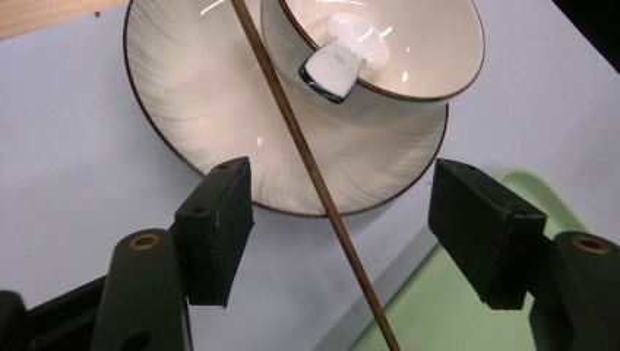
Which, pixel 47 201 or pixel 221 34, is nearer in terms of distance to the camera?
pixel 47 201

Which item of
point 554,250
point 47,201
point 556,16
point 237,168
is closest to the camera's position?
point 554,250

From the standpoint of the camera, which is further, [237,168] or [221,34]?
[221,34]

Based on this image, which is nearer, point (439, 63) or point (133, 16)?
point (133, 16)

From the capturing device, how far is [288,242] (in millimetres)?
171

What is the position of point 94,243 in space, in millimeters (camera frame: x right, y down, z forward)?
(-98, 31, 144)

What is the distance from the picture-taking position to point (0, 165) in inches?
5.61

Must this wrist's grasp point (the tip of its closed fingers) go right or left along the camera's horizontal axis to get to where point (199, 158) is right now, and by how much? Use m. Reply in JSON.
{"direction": "left", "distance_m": 0.062}

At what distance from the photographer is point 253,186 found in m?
0.154

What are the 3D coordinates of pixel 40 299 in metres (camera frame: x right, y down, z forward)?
(-0.113, 0.051, 0.132)

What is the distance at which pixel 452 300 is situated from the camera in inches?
7.31

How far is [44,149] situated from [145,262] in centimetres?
13.2

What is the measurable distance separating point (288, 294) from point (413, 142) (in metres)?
0.110

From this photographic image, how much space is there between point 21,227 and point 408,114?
0.178 m

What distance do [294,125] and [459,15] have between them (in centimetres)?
11.3

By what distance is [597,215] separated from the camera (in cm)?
25.3

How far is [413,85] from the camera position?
0.179 m

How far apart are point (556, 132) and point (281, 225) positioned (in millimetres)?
256

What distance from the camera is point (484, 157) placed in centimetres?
23.6

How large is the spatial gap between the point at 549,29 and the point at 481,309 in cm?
29.1

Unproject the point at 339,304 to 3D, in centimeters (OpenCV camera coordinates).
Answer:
(1.6, 6.9, 16.8)

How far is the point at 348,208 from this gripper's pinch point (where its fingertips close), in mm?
47

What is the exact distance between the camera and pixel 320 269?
171 mm

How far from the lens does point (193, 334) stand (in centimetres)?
14.4

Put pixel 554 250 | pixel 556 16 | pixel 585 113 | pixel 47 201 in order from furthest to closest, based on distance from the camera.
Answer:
pixel 556 16 > pixel 585 113 > pixel 47 201 > pixel 554 250

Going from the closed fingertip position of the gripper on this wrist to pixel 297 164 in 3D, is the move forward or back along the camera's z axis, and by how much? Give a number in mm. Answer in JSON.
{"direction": "forward", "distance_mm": 66}

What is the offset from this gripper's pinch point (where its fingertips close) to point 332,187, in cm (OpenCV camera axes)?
(0.2, 0.5, 6.1)
